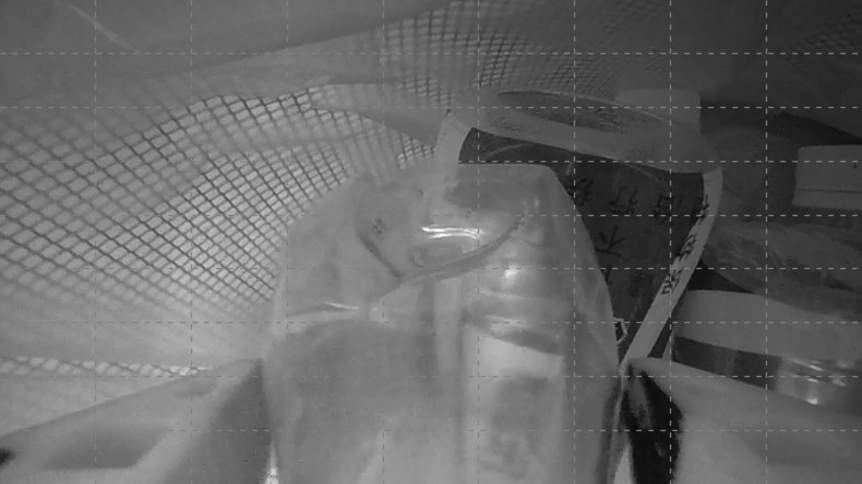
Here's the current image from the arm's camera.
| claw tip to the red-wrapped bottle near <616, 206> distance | 5.1 cm |
